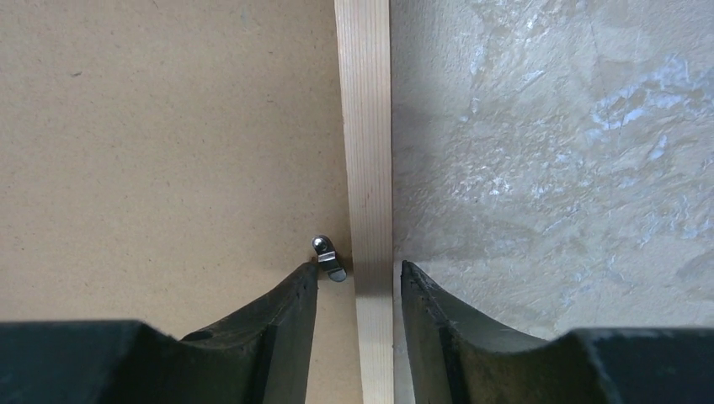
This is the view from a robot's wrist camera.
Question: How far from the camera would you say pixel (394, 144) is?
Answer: Estimated at 13.5 cm.

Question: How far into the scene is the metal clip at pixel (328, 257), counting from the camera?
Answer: Close to 15.4 cm.

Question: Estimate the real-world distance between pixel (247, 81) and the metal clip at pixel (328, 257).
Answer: Roughly 7.5 cm.

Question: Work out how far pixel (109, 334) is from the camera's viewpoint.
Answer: Close to 3.3 cm.

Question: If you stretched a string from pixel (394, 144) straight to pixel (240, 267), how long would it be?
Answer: Straight line: 8.7 cm.

